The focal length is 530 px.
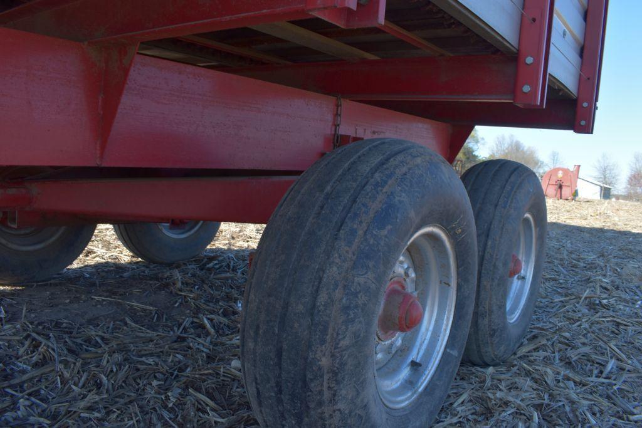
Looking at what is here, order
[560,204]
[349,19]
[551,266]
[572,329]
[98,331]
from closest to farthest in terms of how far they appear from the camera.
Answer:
[349,19]
[98,331]
[572,329]
[551,266]
[560,204]

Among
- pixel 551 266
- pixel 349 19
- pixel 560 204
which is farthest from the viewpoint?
pixel 560 204

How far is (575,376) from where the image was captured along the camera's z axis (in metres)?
2.62

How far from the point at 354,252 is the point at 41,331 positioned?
1885 mm

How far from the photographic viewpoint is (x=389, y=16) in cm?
206

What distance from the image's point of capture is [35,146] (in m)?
1.41

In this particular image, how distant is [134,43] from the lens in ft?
4.91

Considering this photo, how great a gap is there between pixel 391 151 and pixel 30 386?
1.72 meters

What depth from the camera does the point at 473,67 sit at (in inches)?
93.1

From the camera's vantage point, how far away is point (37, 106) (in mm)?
1396

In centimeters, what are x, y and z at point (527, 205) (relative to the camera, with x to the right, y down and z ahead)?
(111, -4, 285)

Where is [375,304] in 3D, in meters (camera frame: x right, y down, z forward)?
(0.16, 0.27, 1.56)

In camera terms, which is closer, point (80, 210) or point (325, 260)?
point (325, 260)

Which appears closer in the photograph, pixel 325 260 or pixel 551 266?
pixel 325 260

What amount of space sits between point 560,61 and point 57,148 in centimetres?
233

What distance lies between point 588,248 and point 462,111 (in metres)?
4.25

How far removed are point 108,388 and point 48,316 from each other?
0.94 m

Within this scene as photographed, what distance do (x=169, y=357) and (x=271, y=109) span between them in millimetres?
1259

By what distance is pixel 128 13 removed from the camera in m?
1.47

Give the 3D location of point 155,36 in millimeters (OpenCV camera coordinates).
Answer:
(-456, -489, 1461)

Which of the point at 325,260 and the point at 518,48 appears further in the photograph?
the point at 518,48

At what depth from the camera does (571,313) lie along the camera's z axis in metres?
3.62

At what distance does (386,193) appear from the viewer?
1.63 metres
